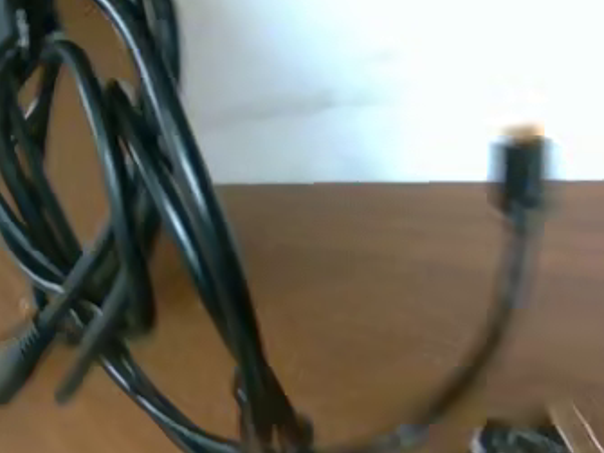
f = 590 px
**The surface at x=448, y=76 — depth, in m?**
About 0.680 metres.

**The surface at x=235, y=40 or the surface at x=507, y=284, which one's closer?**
The surface at x=507, y=284 is in front.

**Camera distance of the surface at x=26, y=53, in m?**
It's about 0.176 metres away.

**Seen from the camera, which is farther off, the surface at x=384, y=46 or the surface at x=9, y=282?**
The surface at x=9, y=282 is deeper.

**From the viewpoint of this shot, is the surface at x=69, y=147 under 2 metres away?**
yep

